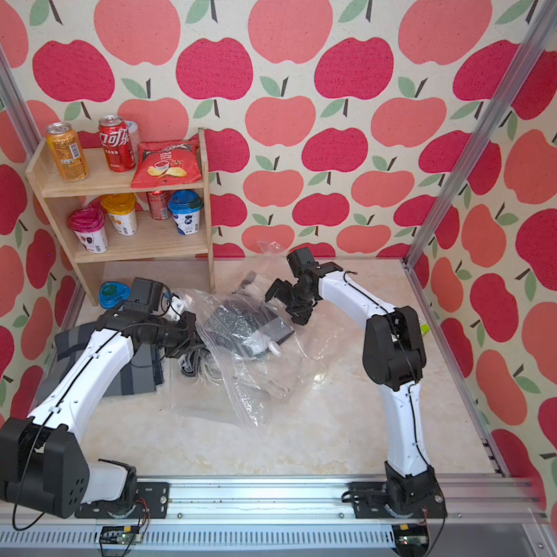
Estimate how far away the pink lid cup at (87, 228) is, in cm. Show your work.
Edges: (70, 229), (104, 227)
Real size ≈ 8.4 cm
Apparent size = sqrt((104 - 70)^2 + (229 - 227)^2) = 34 px
Focal length ≈ 340 px
Depth = focal length * real size / apparent size = 340 * 8.4 / 34 = 84.0 cm
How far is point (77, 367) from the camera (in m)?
0.50
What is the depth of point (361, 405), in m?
0.91
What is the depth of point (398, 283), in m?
1.17
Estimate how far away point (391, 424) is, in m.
0.65
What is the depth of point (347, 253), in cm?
126.2
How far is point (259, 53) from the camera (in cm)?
79.6
